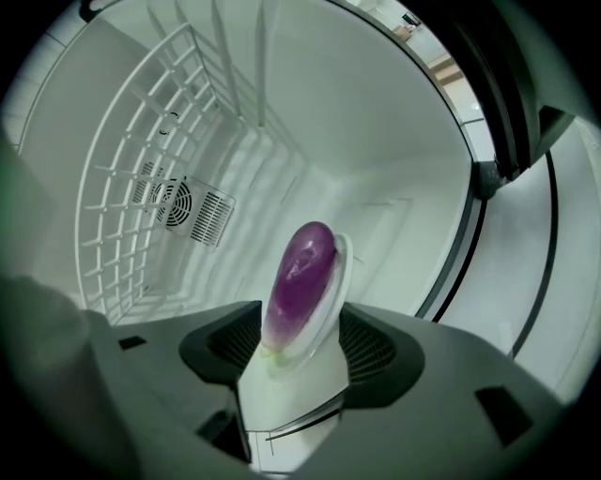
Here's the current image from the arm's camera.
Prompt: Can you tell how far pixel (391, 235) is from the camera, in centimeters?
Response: I'd estimate 11.0 centimeters.

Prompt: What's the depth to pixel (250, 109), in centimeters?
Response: Estimated at 14.7 centimeters.

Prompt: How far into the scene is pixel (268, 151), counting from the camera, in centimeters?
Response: I'd estimate 21.8 centimeters.

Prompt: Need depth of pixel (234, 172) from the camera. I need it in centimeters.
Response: Approximately 21.7 centimeters.

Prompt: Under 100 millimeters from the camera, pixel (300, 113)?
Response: no

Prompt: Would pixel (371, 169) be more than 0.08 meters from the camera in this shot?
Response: yes

